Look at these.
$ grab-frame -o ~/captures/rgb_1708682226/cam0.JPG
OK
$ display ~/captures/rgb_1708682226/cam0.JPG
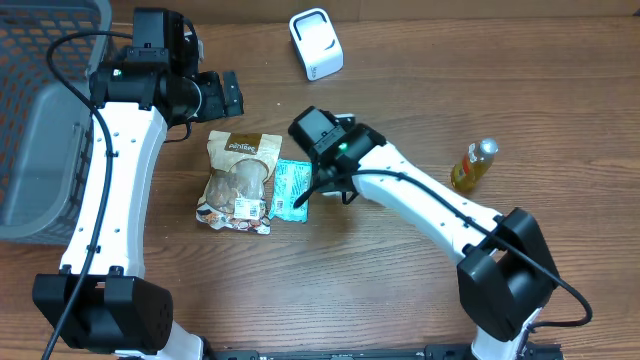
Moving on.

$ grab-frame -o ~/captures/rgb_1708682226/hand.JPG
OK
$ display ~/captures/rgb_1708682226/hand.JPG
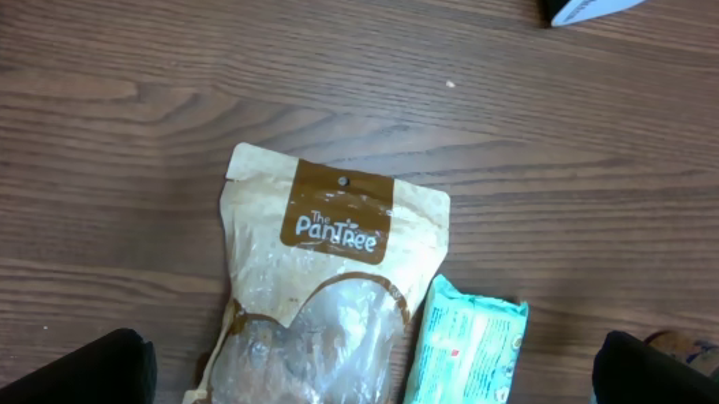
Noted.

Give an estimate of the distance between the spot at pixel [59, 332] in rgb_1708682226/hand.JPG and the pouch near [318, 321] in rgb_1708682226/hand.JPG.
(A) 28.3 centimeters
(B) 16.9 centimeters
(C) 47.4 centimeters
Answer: B
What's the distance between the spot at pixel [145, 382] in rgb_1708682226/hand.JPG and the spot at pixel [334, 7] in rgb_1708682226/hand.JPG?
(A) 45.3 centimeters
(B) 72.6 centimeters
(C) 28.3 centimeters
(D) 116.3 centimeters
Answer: C
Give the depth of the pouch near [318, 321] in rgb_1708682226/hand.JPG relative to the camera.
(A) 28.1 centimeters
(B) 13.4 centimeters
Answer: A
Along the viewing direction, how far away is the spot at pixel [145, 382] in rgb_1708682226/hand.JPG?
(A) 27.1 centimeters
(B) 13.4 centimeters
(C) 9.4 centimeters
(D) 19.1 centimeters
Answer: C
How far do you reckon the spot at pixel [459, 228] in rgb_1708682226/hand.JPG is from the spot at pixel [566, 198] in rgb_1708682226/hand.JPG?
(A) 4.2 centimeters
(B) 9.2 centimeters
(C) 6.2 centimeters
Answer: B
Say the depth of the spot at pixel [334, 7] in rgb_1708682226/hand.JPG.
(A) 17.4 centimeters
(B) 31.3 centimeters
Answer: B
